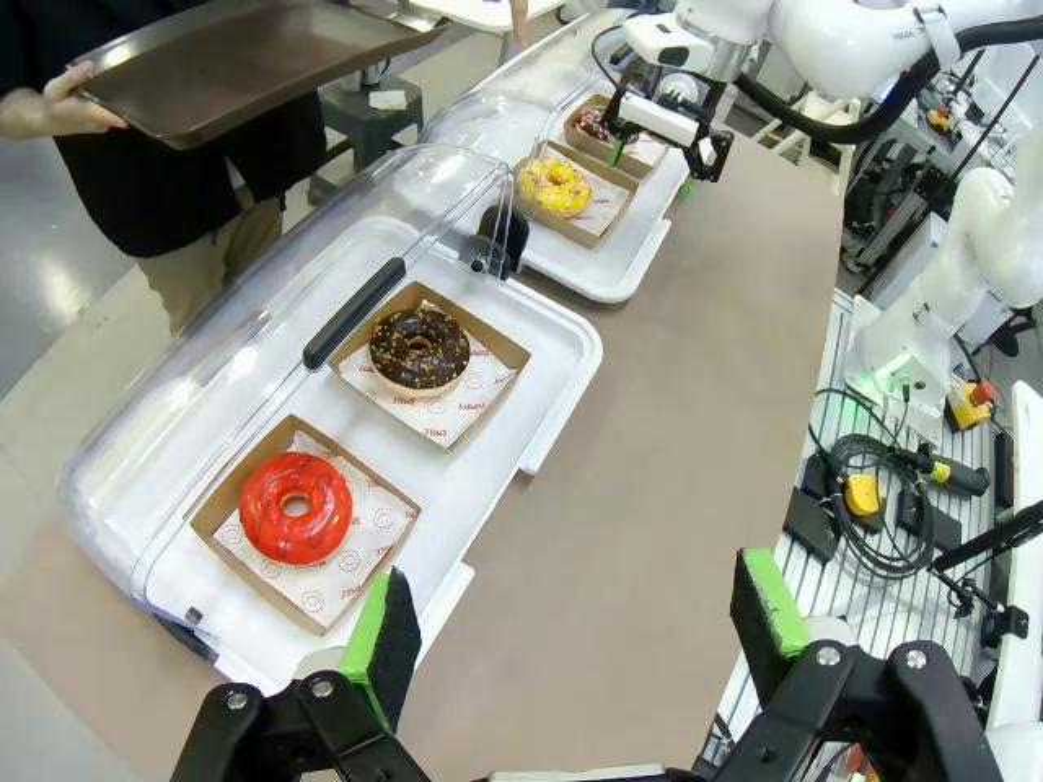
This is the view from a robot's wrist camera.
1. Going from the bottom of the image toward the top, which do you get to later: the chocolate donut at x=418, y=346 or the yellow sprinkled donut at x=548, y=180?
The yellow sprinkled donut
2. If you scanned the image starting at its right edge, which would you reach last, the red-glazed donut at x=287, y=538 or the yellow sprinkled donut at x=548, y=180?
The red-glazed donut
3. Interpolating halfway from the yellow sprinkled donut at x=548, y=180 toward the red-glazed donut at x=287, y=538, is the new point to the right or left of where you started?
Left
